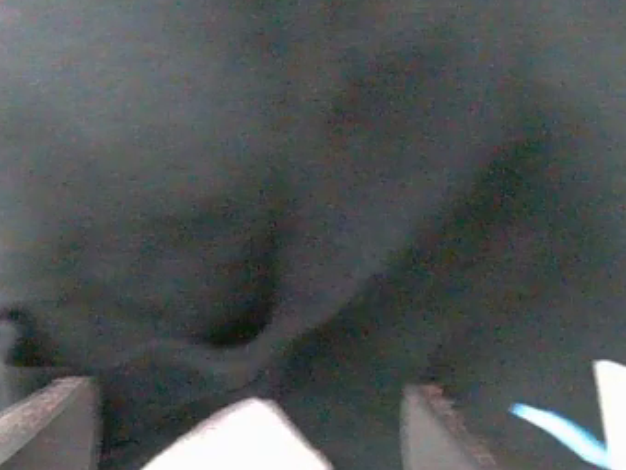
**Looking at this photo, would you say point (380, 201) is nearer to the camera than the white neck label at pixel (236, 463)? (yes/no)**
Yes

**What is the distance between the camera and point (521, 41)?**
Approx. 12.3cm

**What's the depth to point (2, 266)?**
Approx. 16.4cm

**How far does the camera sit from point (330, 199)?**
Approx. 14.1cm

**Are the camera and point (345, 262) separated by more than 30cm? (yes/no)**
No

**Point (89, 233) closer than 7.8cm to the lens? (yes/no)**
No

